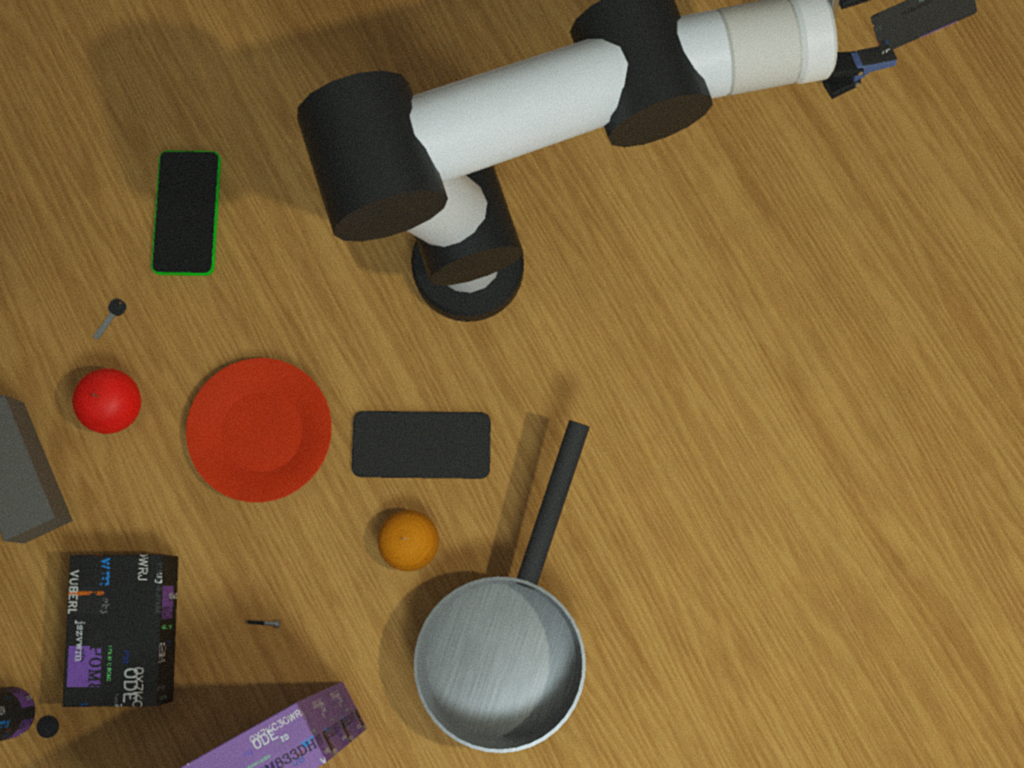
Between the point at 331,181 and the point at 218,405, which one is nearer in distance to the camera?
the point at 331,181

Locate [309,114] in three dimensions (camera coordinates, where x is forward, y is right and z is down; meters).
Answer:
(0.962, -0.158, -0.210)

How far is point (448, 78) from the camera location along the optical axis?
1.428 meters

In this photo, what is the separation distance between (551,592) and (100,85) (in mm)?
777

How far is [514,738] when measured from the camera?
127.5 centimetres

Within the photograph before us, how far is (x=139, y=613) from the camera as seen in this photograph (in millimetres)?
1266

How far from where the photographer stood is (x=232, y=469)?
134.4 centimetres

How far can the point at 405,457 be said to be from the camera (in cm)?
134.5

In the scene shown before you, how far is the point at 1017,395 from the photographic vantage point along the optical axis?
1360 millimetres

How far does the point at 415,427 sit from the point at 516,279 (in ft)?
0.642

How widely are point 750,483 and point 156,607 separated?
2.101 ft

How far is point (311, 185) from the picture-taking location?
4.618 feet

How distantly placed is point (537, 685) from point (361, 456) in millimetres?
309

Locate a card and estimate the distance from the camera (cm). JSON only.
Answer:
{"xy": [917, 20], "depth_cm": 107.4}

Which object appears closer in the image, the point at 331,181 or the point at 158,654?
the point at 331,181

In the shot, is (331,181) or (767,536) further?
(767,536)

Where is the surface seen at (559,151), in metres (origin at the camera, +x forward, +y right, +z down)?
(1.412, 0.054, -0.266)

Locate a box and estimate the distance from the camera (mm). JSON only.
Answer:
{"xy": [120, 630], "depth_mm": 1263}

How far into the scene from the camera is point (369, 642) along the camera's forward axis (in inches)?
51.92
